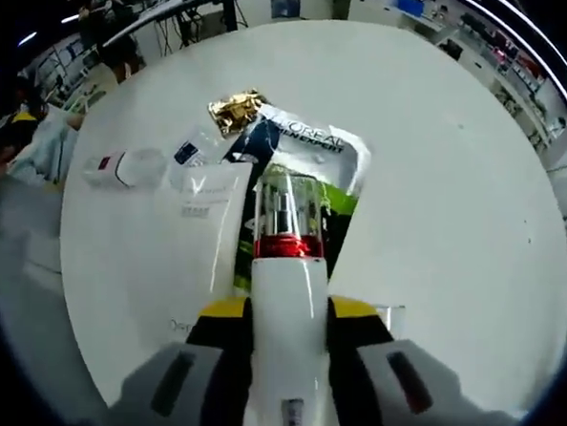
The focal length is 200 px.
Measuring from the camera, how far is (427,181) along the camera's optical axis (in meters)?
0.16

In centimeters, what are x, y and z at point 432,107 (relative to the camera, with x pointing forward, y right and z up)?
(20.8, 22.3, 15.9)

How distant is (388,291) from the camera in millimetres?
123

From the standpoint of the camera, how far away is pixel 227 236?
0.400ft

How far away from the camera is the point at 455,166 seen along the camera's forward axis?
0.17 m

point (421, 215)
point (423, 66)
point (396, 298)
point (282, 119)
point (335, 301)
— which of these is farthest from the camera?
point (423, 66)

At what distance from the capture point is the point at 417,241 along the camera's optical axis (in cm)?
13.7

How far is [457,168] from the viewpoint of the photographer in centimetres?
16.5

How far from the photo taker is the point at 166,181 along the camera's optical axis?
0.16 metres

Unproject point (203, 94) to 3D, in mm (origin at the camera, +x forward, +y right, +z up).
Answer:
(212, -105, 153)

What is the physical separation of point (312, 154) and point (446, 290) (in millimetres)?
169

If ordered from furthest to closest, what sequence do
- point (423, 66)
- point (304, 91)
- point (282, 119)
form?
point (423, 66), point (304, 91), point (282, 119)

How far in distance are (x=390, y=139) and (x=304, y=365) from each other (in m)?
0.21

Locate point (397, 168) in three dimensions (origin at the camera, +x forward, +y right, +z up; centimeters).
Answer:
(16.3, 10.6, 4.1)

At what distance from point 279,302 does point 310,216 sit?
48 mm

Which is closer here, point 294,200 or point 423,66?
point 294,200

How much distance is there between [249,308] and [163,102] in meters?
0.28

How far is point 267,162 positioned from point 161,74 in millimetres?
316

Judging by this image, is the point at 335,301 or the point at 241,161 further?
the point at 241,161

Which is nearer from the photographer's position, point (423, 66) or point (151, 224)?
point (151, 224)

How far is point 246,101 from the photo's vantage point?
195 mm

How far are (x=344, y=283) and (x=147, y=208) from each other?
0.572 ft

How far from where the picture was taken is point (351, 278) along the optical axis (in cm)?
12.9
